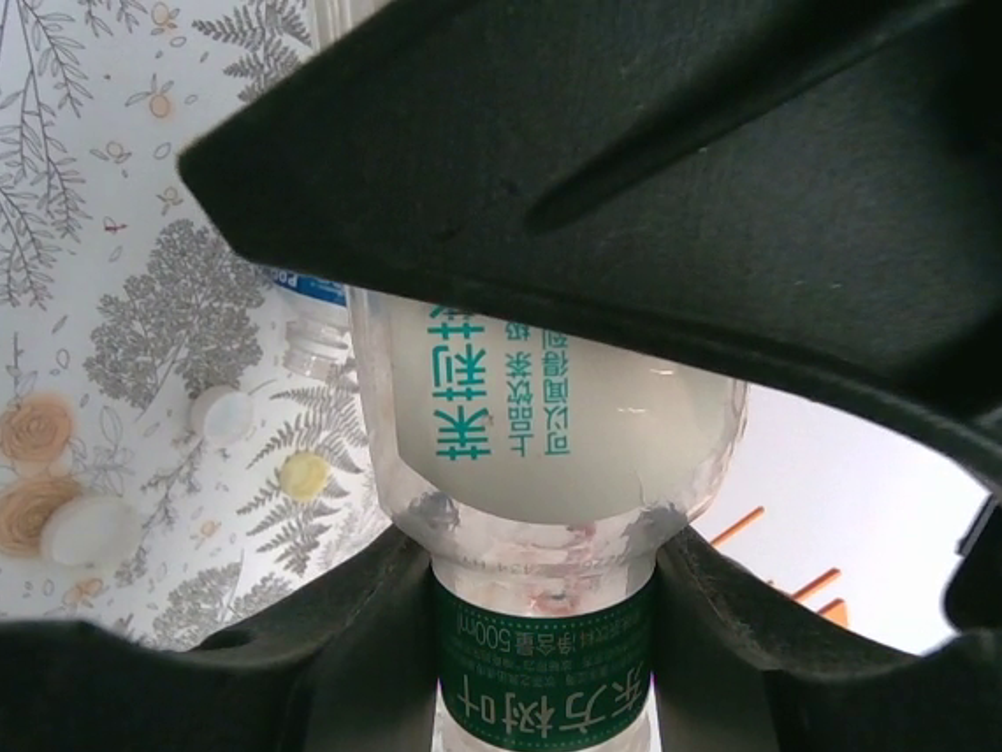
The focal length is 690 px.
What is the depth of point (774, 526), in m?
0.741
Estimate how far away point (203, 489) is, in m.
0.377
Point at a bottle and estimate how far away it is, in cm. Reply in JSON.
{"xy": [542, 457], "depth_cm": 9.0}
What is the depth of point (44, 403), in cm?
29.0
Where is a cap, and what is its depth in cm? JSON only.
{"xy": [97, 527], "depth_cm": 33.2}
